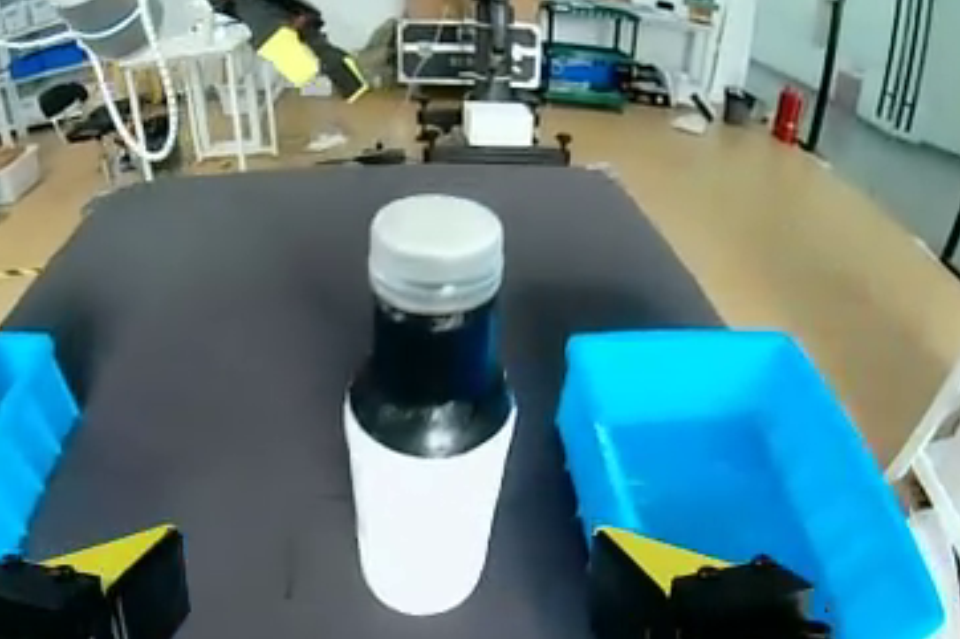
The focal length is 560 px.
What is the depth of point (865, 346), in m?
1.58
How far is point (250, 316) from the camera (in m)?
0.46
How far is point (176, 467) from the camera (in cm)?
33.3
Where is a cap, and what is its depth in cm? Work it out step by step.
Position in the image: (433, 258)
Edge pixels: (369, 254), (502, 254)
Size in the image = 502 − 369 = 133 px
True size ≈ 3.9 cm
Depth = focal length × true size ÷ size in the image = 560 × 3.9 ÷ 133 = 16.4 cm
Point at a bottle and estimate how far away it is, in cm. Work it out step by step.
Position in the image: (428, 409)
Edge pixels: (346, 405), (513, 405)
Size in the image = 513 − 346 = 167 px
True size ≈ 6.0 cm
Depth = focal length × true size ÷ size in the image = 560 × 6.0 ÷ 167 = 20.1 cm
